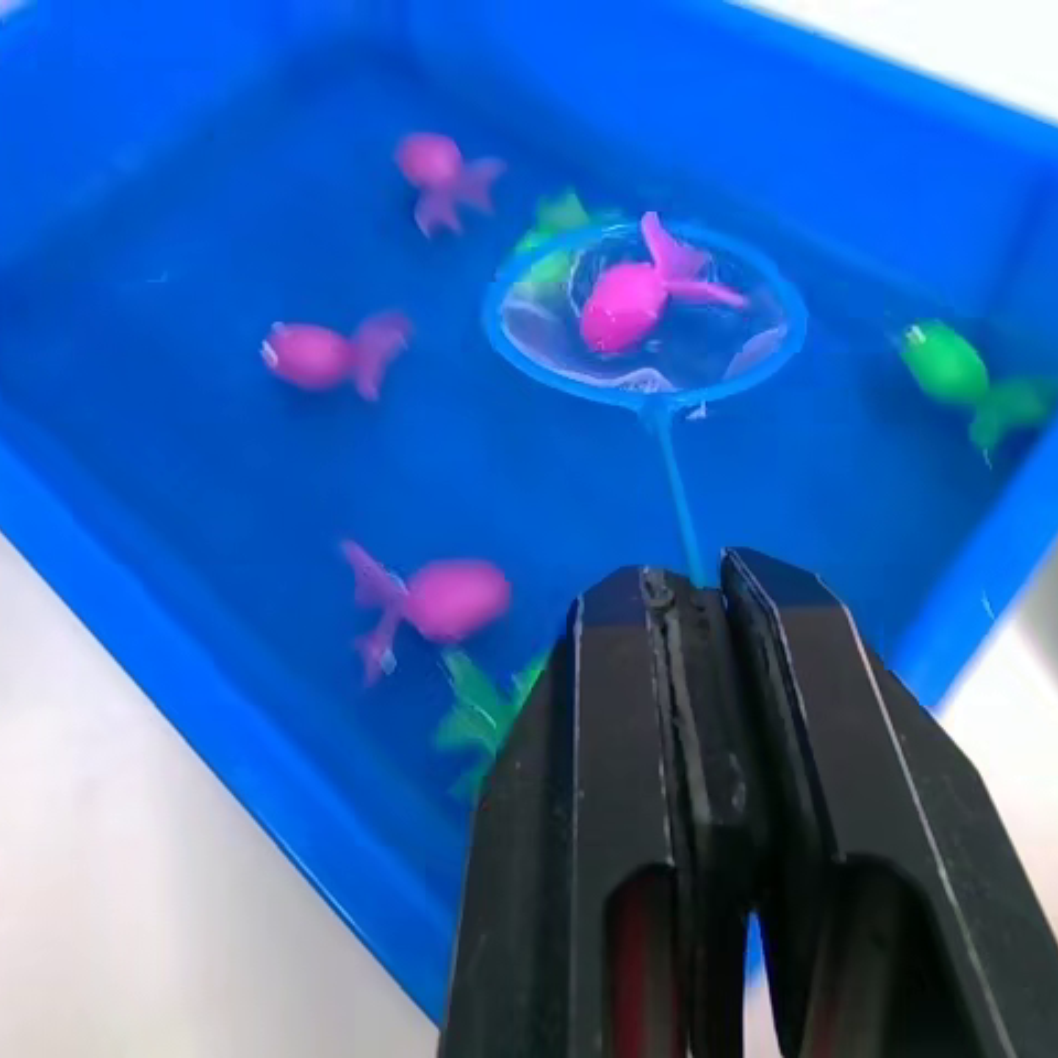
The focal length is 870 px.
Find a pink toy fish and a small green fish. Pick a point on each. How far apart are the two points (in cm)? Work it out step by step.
Pink toy fish: at (629, 296), depth ~ 20.5 cm
Small green fish: at (942, 362), depth ~ 20.7 cm
Difference in the image plane ~ 7.7 cm
Depth difference = 20.7 - 20.5 = 0.2 cm
Total distance = sqrt(difference in the image plane**2 + depth difference**2) = sqrt(7.7**2 + 0.2**2) = 7.7 cm
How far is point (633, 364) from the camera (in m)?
0.206
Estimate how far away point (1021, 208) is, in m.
0.200
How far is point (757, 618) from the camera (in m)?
0.075
